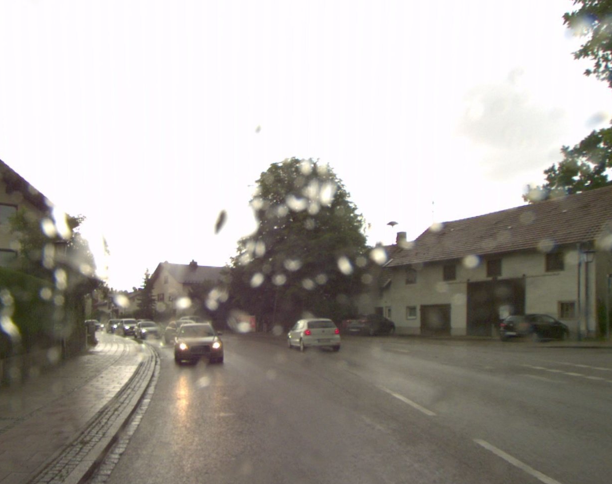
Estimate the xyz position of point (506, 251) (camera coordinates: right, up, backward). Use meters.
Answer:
(11.51, -0.82, -29.93)

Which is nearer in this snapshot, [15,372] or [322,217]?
[15,372]

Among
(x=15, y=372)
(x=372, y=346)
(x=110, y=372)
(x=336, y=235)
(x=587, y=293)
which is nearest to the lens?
(x=15, y=372)

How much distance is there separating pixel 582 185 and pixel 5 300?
38651 millimetres

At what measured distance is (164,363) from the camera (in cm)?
1604

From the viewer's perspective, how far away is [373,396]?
9280 mm

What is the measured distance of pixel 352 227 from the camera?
131 ft

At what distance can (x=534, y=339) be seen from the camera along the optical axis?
2440 centimetres

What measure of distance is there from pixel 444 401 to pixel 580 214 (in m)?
25.9

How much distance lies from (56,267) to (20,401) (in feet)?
28.3

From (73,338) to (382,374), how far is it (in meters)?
11.6

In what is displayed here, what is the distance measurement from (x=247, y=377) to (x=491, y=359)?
8781 millimetres

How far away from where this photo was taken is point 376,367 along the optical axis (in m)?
14.1

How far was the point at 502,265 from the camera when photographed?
31157 mm

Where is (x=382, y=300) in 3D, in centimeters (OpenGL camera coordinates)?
(579, -478, -3785)

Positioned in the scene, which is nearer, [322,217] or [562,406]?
[562,406]

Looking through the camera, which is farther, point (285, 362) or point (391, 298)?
point (391, 298)

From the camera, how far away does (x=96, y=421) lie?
20.7 ft

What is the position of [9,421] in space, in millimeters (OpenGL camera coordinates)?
(-4528, -2673, -5962)

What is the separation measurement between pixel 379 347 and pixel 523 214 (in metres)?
17.9

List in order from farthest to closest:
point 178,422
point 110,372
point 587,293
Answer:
point 587,293
point 110,372
point 178,422

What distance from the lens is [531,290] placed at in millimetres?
29509

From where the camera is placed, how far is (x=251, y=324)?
145 ft
